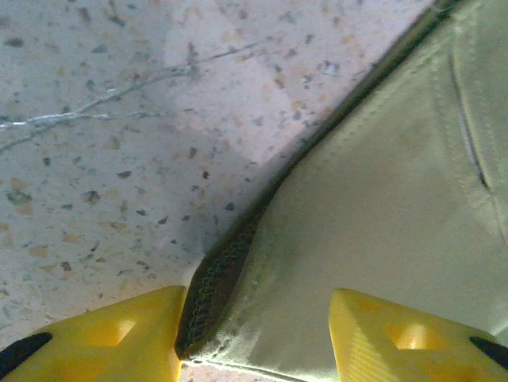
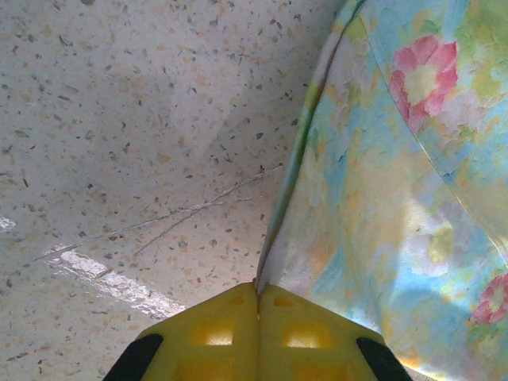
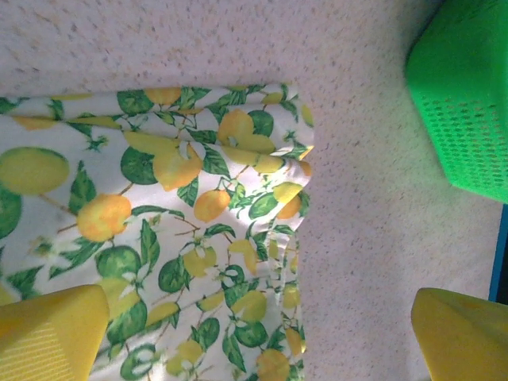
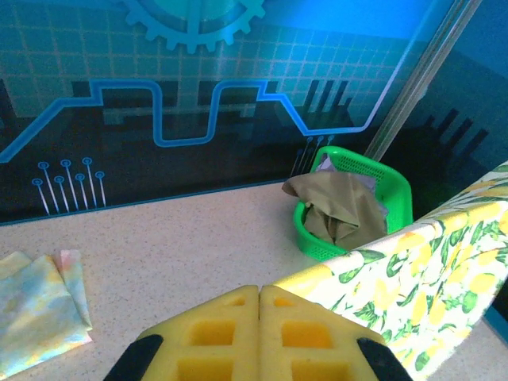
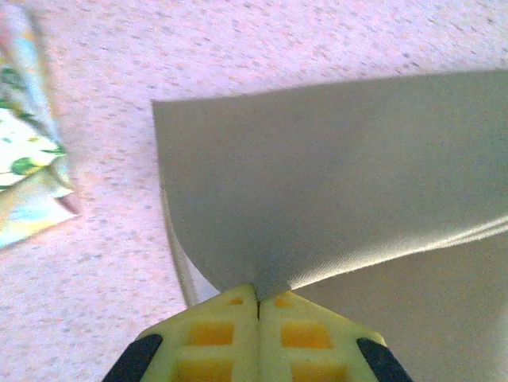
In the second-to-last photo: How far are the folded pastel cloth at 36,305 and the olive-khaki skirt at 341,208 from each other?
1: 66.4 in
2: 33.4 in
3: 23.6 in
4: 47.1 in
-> 3
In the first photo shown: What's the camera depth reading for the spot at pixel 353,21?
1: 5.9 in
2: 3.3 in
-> 2
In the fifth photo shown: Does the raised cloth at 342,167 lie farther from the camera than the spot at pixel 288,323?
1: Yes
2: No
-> 1
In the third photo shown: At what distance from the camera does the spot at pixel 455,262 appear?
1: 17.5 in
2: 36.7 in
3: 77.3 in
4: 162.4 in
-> 1
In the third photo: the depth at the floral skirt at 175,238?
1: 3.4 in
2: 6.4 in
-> 2
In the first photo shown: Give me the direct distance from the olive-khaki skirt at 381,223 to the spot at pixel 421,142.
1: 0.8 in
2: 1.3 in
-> 2
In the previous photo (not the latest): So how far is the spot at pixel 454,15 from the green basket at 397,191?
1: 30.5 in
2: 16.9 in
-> 2
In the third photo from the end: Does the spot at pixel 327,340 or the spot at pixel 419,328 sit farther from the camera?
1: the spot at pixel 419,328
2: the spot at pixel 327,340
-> 2
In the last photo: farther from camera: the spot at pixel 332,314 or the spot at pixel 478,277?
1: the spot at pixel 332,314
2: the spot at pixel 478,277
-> 2
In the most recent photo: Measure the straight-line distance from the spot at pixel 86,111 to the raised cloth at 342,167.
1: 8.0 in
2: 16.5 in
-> 1
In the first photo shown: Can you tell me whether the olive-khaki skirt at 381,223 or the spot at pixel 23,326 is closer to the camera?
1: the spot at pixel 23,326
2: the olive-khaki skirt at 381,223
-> 1
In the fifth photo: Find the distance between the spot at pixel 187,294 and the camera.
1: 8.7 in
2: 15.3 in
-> 1
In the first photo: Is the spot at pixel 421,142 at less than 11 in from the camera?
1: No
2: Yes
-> 2
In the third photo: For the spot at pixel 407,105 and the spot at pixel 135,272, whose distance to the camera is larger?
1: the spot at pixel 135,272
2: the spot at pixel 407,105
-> 2
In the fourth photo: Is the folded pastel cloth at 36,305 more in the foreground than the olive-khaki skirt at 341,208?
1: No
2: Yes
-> 2
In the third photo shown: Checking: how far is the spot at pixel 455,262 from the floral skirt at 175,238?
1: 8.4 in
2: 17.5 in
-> 2
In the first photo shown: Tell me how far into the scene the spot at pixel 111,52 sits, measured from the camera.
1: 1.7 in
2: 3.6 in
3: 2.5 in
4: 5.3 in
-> 3
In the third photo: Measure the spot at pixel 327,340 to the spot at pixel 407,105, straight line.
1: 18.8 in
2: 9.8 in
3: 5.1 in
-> 2
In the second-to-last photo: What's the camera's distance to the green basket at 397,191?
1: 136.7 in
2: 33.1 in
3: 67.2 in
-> 2
